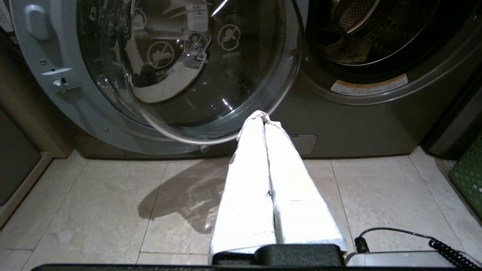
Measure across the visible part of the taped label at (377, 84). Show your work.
Real size ≈ 24.6 cm
Opposite edges: (330, 89), (408, 82)
Size in the image = √((408 - 330)² + (89 - 82)²) = 78 px
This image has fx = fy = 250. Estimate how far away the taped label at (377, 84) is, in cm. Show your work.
Depth = focal length · real size / size in the image = 250 · 24.6 / 78 = 78.8 cm
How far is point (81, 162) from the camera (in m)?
1.021
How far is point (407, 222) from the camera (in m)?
0.819
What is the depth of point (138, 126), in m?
0.502
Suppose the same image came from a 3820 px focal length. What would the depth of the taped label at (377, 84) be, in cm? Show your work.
Depth = focal length · real size / size in the image = 3820 · 24.6 / 78 = 1204.8 cm
